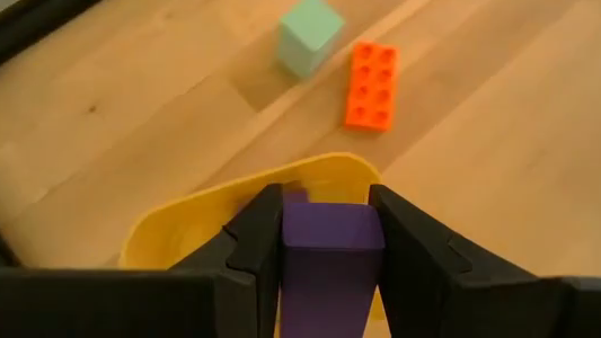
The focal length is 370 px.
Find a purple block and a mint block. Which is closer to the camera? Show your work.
Purple block: pixel (328, 259), depth ≈ 8.1 cm
Mint block: pixel (309, 33), depth ≈ 24.5 cm
Compare the depths: 8.1 < 24.5
Answer: purple block
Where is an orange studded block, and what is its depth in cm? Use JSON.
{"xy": [370, 85], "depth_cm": 28.6}
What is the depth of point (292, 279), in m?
0.08
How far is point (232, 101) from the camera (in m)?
0.28
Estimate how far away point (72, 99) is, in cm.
26.6
